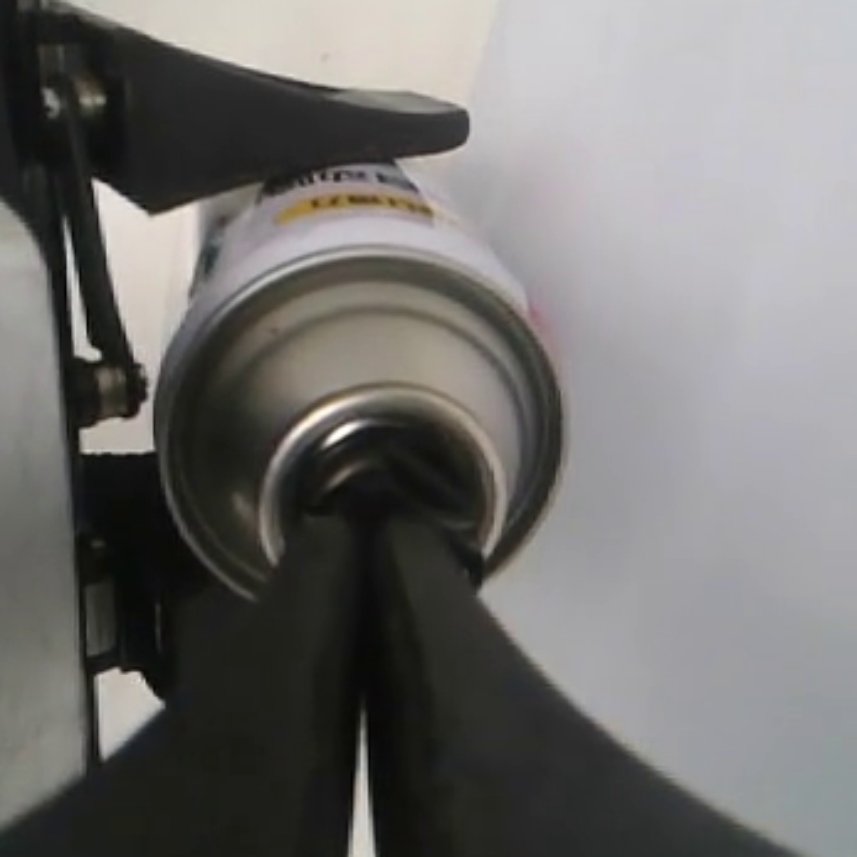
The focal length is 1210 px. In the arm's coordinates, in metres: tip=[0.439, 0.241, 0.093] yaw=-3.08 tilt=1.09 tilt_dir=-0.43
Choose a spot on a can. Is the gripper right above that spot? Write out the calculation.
Can: pixel (356, 332)
Where the gripper would land: (362, 671)
Offset right in the image ≈ -0.024 m
Offset up in the image ≈ 0.036 m
Image right, in the arm's axes = (cos(yaw), sin(yaw)) = (cos(-3.08), sin(-3.08)) = (-0.998, -0.062)
Image up, in the arm's axes = (-sin(yaw), cos(yaw)) = (0.062, -0.998)
Move = offset right * image right + offset up * image up = -0.024 * (-0.998, -0.062) + 0.036 * (0.062, -0.998) = (0.026, -0.034) m
Target = tip + move = (0.439, 0.241) + (0.026, -0.034) = (0.465, 0.207) m
Length of the move = sqrt(0.026^2 + (-0.034)^2) = 0.043 m
Lined up (within 0.02 m)? 0.043 >= 0.02, so no
